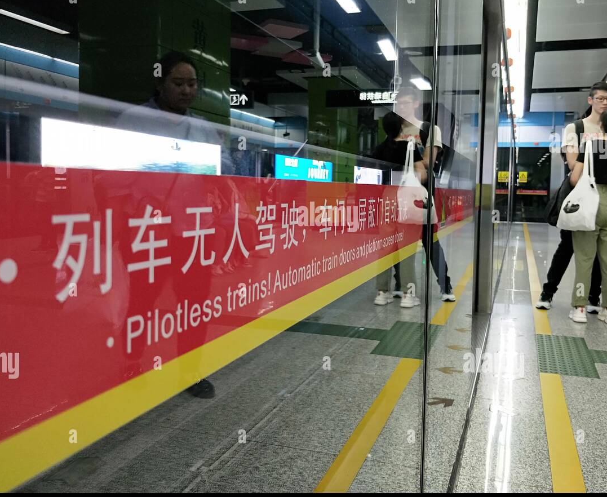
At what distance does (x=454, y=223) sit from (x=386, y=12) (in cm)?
150

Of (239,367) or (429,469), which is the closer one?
(239,367)

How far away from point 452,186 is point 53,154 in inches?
84.8

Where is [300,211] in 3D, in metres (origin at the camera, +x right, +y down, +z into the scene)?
(0.00, -0.06, 0.89)

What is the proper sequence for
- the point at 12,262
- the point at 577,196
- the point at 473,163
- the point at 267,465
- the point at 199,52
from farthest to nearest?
the point at 577,196 > the point at 473,163 > the point at 267,465 > the point at 199,52 > the point at 12,262

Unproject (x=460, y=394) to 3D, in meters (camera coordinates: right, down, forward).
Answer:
(0.70, 0.65, 2.36)

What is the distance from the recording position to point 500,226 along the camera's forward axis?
682 centimetres

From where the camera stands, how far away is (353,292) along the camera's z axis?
122cm

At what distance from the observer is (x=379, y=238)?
1363mm

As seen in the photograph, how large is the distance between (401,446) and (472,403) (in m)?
1.31

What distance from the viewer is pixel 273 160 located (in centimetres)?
77

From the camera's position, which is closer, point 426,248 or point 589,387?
point 426,248

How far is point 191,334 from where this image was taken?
0.65 meters

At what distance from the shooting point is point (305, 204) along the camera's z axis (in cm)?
90

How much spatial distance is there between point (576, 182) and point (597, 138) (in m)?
0.36

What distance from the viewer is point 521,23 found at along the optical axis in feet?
22.0

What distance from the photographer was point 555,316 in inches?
175

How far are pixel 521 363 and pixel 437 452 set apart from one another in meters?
1.71

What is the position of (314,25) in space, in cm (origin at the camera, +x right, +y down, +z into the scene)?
(2, -37, 87)

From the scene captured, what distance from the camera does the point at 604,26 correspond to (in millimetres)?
8337

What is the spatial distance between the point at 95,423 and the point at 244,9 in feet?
1.68
